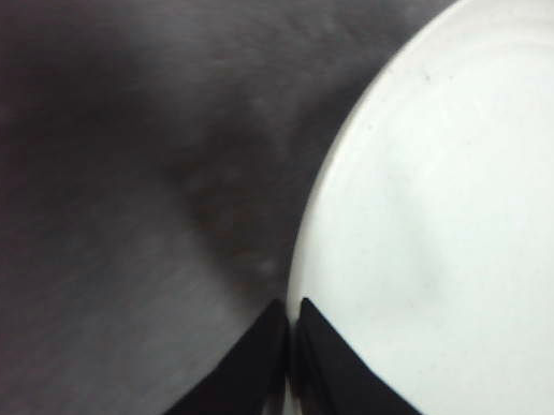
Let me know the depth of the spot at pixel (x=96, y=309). 23 centimeters
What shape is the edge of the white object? Its edge is curved, like part of a circle.
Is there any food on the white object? No, the part in view is empty.
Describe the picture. A close view shows part of a smooth white plate on a dark surface, with black gripper tips at the bottom.
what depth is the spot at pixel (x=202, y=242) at 25 centimeters
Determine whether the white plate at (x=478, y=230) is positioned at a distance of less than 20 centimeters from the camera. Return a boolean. True
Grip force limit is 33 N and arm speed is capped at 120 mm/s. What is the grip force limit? 33 N
